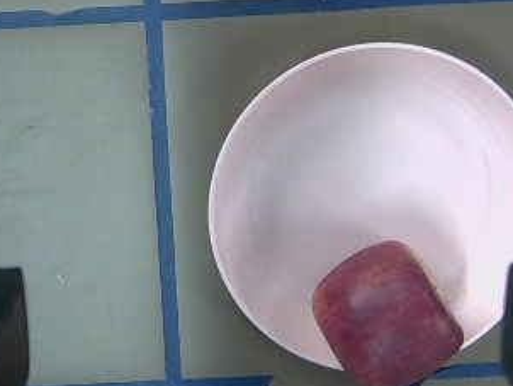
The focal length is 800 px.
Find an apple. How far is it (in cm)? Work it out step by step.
Position in the image: (389, 329)
Opposite edges: (348, 257), (421, 380)
Size in pixels = √((421 - 348)² + (380 - 257)²) = 143 px
Real size ≈ 7.5 cm
Distance = focal length · real size / size in pixels = 800 · 7.5 / 143 = 42.0 cm
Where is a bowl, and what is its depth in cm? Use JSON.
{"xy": [379, 141], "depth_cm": 47.6}
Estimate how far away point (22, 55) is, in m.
0.471
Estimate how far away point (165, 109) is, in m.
0.477
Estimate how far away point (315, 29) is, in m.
0.470
